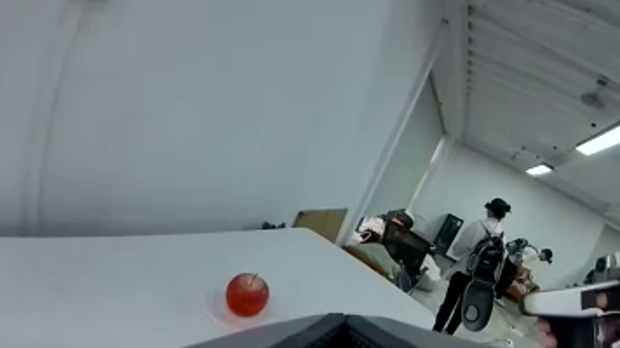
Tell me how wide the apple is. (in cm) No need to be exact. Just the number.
8
